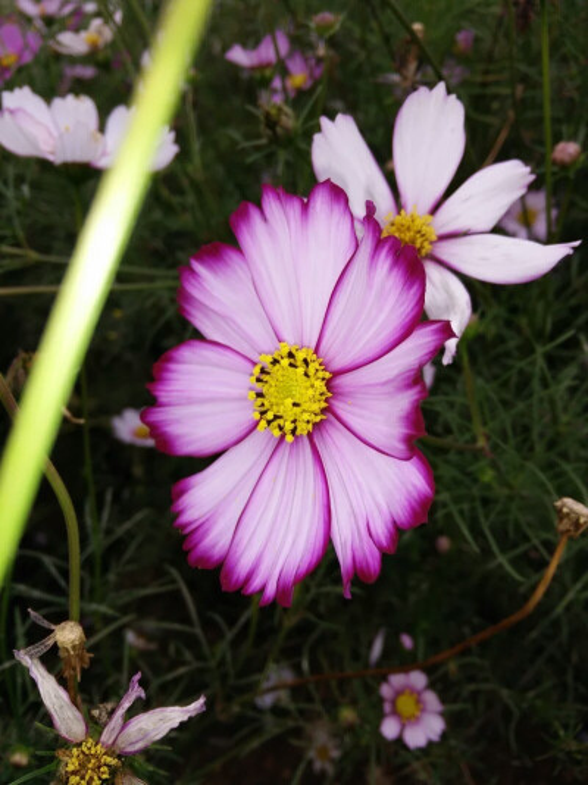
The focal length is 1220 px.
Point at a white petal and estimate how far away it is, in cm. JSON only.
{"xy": [500, 257], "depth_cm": 22.8}
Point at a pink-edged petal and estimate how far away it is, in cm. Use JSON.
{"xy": [369, 499], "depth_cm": 21.1}
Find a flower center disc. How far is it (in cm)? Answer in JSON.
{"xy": [290, 391], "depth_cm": 22.0}
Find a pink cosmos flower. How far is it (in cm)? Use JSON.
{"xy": [297, 394], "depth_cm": 22.1}
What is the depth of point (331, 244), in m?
0.215
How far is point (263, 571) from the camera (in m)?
0.212
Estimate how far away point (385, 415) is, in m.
0.206
